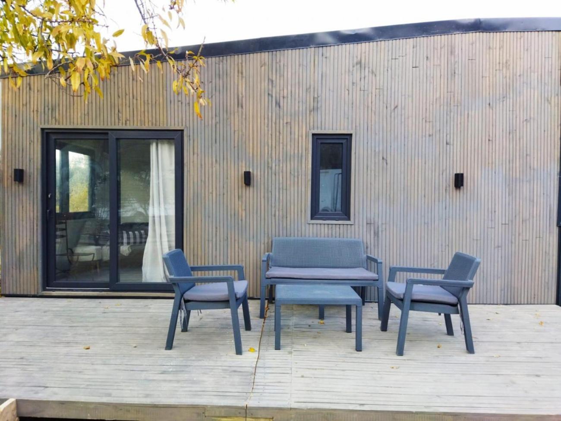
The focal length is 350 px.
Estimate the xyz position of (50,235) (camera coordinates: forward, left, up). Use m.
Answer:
(4.59, 3.04, -0.32)

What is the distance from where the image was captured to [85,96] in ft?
8.55

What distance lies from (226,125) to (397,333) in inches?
124

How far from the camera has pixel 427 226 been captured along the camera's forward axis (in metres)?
4.44

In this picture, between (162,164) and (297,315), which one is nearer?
(297,315)

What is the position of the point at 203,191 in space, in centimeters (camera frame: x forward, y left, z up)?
(455, 101, 25)

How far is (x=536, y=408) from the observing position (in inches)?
85.4

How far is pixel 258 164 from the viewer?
4.52 m

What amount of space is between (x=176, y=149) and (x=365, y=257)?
9.14 feet

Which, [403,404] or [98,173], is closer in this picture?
[403,404]

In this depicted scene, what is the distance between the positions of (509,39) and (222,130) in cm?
378

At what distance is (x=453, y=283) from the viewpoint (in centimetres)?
288

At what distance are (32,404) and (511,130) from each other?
5455mm

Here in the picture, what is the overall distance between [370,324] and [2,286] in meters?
4.70

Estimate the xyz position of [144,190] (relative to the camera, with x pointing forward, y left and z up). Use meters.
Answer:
(4.61, 1.81, 0.26)

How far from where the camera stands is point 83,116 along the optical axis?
4516 millimetres

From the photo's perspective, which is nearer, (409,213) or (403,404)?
(403,404)

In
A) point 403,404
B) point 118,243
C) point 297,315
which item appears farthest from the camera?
point 118,243

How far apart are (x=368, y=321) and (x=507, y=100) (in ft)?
10.7

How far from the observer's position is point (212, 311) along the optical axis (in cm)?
396

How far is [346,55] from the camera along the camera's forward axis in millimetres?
4414

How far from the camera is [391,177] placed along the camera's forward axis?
4.44m

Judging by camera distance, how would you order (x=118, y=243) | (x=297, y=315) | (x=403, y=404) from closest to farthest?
(x=403, y=404) → (x=297, y=315) → (x=118, y=243)
